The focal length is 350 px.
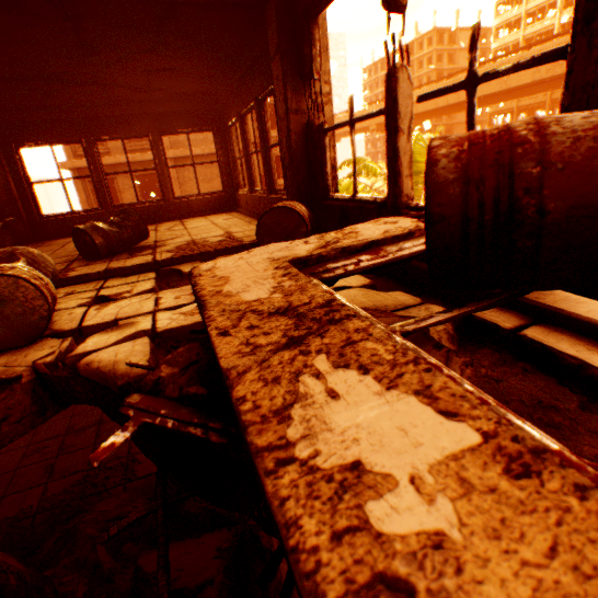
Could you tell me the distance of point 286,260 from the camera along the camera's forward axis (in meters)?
1.68

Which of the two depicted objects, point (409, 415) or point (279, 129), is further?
point (279, 129)

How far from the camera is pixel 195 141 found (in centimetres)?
2021

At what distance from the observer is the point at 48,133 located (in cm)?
718

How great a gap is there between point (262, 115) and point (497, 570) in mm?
6291

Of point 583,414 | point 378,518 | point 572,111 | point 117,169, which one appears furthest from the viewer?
point 117,169

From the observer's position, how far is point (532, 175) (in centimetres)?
94

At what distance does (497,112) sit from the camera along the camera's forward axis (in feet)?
185

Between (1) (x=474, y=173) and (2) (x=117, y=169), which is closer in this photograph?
(1) (x=474, y=173)

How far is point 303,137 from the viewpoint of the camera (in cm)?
420

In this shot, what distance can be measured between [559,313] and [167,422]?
1815 mm

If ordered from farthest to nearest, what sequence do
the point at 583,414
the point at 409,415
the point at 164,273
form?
the point at 164,273 → the point at 583,414 → the point at 409,415

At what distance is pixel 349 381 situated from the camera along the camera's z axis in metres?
0.83

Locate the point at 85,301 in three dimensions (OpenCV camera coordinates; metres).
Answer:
(-1.97, 0.02, 3.19)

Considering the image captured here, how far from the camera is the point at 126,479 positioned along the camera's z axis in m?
4.96

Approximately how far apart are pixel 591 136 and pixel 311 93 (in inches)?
139

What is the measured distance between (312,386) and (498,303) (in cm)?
81

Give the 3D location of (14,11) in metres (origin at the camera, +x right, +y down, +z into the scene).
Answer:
(-2.77, -2.80, 3.31)

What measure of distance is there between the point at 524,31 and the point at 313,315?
69380 millimetres

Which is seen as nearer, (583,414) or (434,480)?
(434,480)

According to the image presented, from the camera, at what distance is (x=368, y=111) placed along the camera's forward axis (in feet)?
198

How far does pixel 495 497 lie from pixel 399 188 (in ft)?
8.75

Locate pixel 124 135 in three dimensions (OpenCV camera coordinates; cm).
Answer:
(-392, -367, 769)
